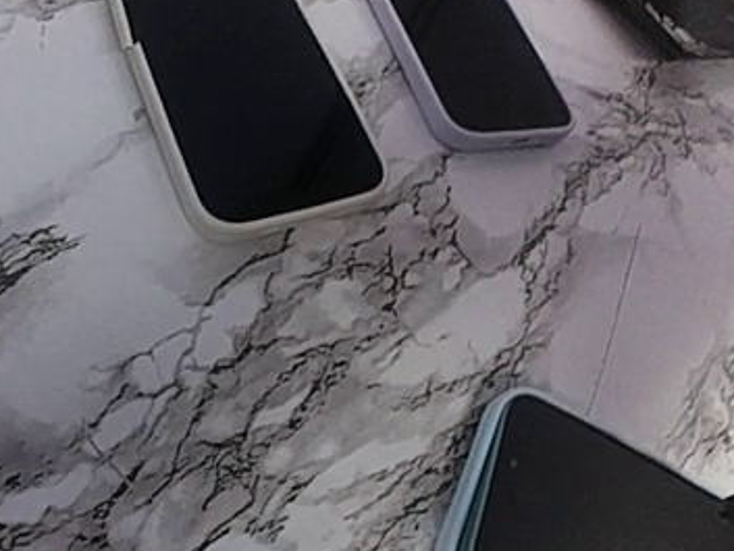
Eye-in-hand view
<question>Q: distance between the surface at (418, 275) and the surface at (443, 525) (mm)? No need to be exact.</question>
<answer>88 millimeters</answer>
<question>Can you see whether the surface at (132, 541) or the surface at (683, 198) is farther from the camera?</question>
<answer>the surface at (683, 198)</answer>
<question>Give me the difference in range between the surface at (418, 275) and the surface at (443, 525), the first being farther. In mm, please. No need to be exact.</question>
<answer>40 millimeters</answer>
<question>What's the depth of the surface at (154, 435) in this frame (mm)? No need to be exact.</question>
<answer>192 millimeters</answer>
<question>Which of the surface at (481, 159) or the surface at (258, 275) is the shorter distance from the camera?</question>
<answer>the surface at (258, 275)</answer>
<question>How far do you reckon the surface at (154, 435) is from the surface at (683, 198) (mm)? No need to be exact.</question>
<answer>277 millimeters</answer>
